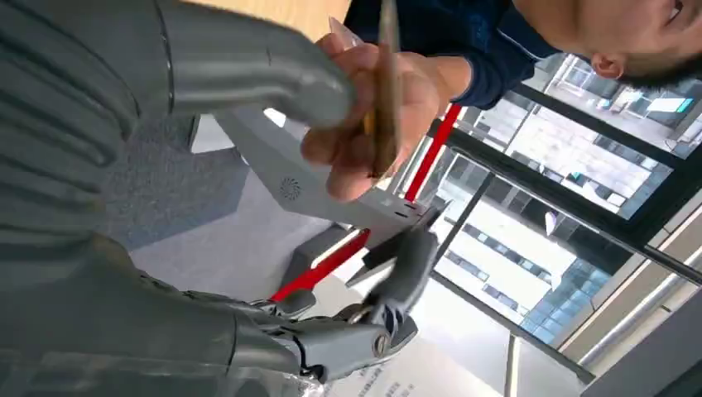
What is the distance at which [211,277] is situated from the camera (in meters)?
2.190

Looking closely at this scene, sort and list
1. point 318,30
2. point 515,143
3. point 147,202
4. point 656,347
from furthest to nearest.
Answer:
point 515,143, point 656,347, point 147,202, point 318,30

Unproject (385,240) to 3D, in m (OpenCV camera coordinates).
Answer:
(0.116, 0.135, 1.231)

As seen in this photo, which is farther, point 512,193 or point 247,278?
point 512,193

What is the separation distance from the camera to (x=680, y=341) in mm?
2433

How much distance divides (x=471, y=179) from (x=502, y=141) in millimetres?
480

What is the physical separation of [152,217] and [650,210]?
3.411 metres

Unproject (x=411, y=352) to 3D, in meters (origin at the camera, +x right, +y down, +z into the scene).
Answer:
(0.497, 1.272, 2.988)

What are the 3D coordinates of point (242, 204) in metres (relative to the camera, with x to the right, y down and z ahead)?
(-0.625, 0.021, 2.046)

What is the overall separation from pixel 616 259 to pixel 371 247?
318.8 cm

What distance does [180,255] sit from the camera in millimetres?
1800

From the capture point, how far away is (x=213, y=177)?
5.560ft

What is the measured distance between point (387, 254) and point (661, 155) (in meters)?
2.721

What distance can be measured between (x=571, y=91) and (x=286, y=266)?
287.8 centimetres

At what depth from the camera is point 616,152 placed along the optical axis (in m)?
3.036

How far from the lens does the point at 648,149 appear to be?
2676 millimetres

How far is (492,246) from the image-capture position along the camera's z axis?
3723 millimetres

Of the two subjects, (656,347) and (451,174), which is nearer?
(656,347)

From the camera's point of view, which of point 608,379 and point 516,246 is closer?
point 608,379

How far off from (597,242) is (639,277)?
43.7 cm

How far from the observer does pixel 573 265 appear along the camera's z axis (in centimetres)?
346.8

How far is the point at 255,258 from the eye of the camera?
2.563 m

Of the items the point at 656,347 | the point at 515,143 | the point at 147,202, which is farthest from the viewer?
the point at 515,143
